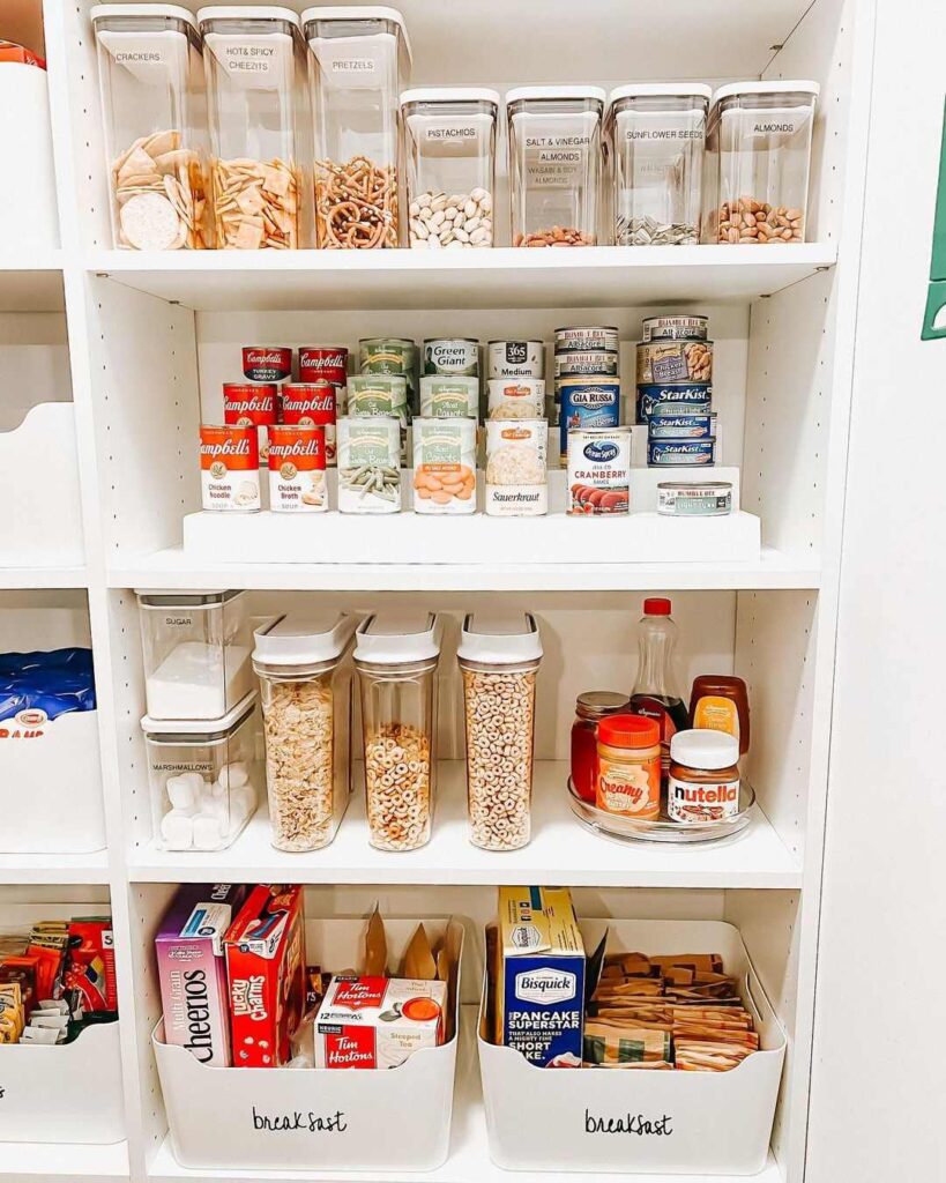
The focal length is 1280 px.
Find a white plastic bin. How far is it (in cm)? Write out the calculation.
Pixel: (313, 1094)
Edge pixels: (171, 1139), (455, 1044)
Apparent size = √((455 - 171)² + (1139 - 1044)²) = 299 px
True size ≈ 33.6 cm
Depth = focal length × true size / apparent size = 1280 × 33.6 / 299 = 143.8 cm
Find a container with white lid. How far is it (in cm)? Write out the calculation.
Pixel: (499, 726)
Edge pixels: (499, 614), (499, 848)
Apparent size = 848 - 614 = 234 px
True size ≈ 26.2 cm
Depth = focal length × true size / apparent size = 1280 × 26.2 / 234 = 143.3 cm
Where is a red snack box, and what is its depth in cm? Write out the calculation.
Pixel: (266, 976)
Edge pixels: (259, 1066), (273, 886)
Apparent size = √((273 - 259)² + (1066 - 886)²) = 181 px
True size ≈ 20.7 cm
Depth = focal length × true size / apparent size = 1280 × 20.7 / 181 = 146.4 cm
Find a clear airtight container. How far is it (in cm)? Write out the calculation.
Pixel: (357, 121)
Edge pixels: (357, 6), (357, 247)
Apparent size = 247 - 6 = 241 px
True size ≈ 25.6 cm
Depth = focal length × true size / apparent size = 1280 × 25.6 / 241 = 136.0 cm
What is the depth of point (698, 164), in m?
1.366
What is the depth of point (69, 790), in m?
1.423
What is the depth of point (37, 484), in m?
1.376
